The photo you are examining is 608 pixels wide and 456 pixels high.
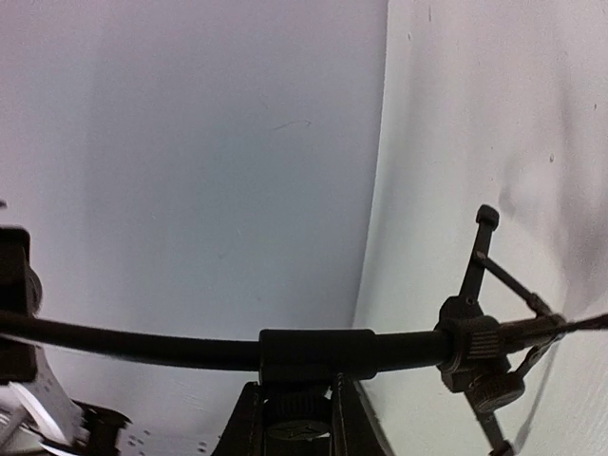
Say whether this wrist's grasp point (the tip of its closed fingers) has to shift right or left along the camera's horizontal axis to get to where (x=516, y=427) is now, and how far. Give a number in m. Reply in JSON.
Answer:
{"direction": "right", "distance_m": 0.148}

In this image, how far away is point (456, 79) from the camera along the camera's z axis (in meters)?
0.267

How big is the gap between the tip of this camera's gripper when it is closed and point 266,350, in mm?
17

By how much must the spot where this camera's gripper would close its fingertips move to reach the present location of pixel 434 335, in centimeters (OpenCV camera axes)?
(5.2, -1.2, 1.8)

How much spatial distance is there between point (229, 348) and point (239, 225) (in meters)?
0.409

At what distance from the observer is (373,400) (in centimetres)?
42.6

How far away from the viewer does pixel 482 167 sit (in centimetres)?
23.4

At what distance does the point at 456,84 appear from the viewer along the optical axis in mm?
266

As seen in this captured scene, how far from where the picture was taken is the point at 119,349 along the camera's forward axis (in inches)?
3.93

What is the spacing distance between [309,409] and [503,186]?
8.29 inches

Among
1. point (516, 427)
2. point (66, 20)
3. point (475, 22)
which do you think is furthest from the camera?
point (66, 20)

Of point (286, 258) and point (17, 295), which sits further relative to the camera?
point (286, 258)

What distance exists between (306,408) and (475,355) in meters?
0.068

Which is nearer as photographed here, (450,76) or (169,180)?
(450,76)

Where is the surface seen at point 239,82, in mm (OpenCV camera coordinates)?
(-89, -227, 467)

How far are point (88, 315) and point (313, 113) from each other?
53.8cm

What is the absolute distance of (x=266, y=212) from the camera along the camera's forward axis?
50.6cm

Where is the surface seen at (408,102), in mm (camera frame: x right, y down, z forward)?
(142, -160, 377)

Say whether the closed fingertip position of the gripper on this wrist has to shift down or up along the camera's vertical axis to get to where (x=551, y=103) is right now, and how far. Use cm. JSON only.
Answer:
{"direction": "up", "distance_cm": 13.2}

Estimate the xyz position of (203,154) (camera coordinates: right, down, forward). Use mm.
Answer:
(-144, -115, 482)

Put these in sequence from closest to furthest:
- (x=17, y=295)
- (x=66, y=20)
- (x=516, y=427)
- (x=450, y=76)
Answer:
1. (x=17, y=295)
2. (x=516, y=427)
3. (x=450, y=76)
4. (x=66, y=20)

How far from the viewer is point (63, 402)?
0.295m

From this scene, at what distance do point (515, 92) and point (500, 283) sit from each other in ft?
0.461

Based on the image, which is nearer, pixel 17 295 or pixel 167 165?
pixel 17 295

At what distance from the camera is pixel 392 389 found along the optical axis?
0.367 m

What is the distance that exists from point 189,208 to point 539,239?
18.11 inches

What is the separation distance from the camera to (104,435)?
34.6cm
